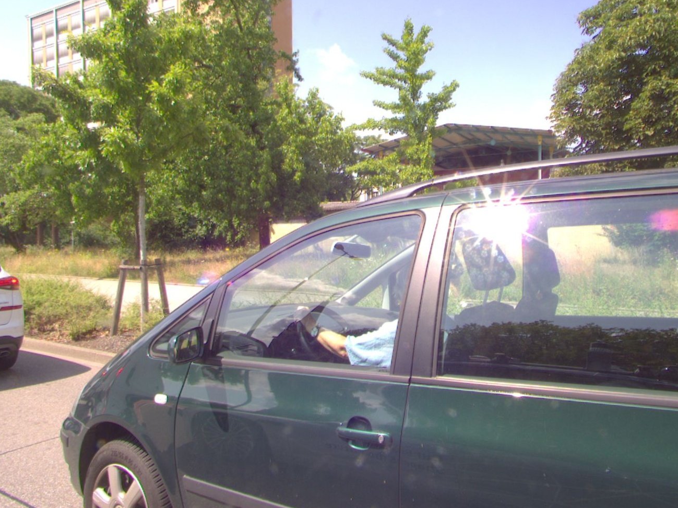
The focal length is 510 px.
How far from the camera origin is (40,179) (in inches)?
712

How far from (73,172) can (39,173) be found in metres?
1.11

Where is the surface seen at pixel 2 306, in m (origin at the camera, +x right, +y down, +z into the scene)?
(-3.89, 0.59, 6.14)

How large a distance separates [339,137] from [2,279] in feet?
41.2

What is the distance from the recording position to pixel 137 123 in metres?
8.13

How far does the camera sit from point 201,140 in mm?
8672

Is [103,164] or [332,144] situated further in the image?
[332,144]

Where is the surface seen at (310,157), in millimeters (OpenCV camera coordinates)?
(-1241, -4117, 22704)

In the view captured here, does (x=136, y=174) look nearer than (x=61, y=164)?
Yes

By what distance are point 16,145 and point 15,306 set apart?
25.6 meters

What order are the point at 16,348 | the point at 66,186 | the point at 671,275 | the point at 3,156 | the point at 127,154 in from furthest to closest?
1. the point at 3,156
2. the point at 66,186
3. the point at 127,154
4. the point at 16,348
5. the point at 671,275

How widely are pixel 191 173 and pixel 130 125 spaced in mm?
13382

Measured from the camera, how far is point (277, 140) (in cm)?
2214

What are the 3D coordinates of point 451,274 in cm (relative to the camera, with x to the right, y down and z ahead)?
(35, 6, 156)

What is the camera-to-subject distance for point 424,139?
16.4m

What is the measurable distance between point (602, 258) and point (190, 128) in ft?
25.5

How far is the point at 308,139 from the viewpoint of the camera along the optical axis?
19012 mm

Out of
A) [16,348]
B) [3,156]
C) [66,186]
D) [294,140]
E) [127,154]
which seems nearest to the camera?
[16,348]

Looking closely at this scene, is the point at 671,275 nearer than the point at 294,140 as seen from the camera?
Yes

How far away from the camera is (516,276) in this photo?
1511 mm

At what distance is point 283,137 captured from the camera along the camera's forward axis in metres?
19.7

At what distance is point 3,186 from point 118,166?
27.1 m

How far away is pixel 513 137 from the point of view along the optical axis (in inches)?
1712
